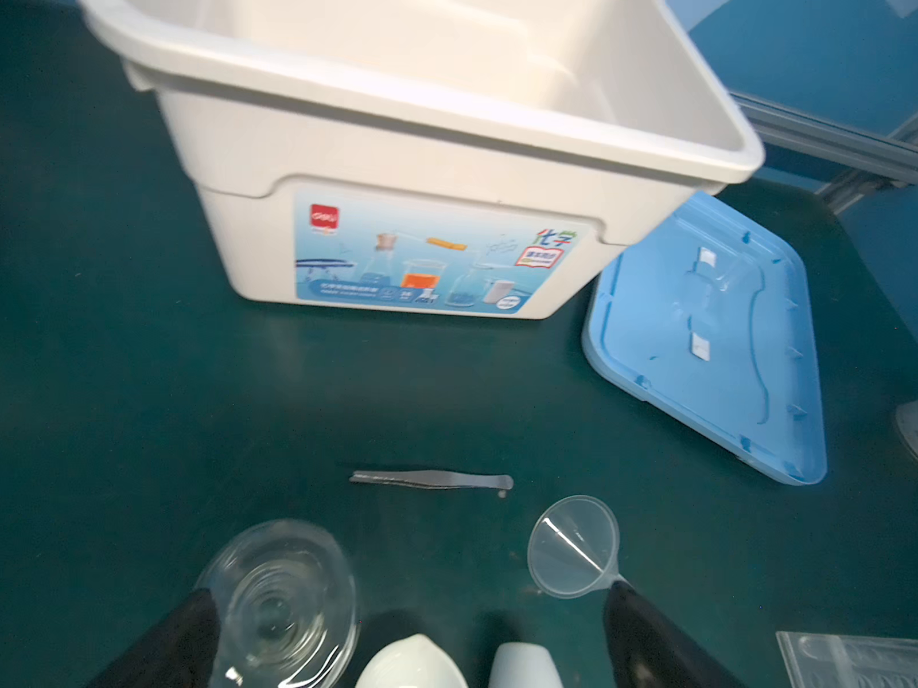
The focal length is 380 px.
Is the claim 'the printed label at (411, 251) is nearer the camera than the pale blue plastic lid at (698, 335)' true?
yes

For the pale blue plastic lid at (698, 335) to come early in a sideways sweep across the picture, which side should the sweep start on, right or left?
right

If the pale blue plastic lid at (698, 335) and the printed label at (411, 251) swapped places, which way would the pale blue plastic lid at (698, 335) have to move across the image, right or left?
left

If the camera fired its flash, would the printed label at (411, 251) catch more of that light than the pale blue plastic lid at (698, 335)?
yes

